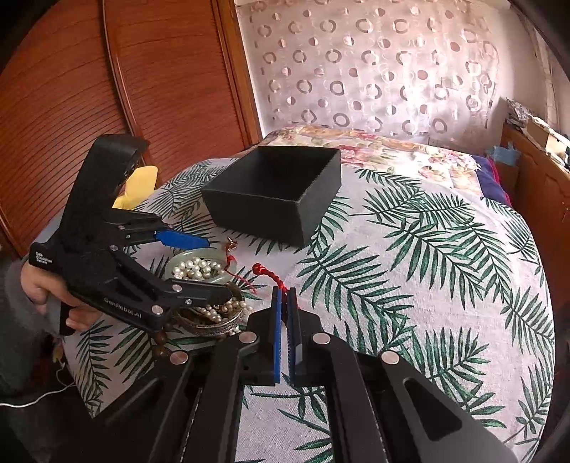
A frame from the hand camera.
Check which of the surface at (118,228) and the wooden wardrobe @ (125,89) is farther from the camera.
the wooden wardrobe @ (125,89)
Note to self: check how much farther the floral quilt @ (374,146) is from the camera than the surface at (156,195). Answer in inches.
27.3 inches
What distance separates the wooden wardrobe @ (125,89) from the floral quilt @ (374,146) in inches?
50.4 inches
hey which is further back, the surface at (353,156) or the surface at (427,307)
the surface at (353,156)
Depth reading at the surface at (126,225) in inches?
6.4 inches
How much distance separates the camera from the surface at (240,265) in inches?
8.6 inches
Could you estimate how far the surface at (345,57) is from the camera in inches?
53.2 inches
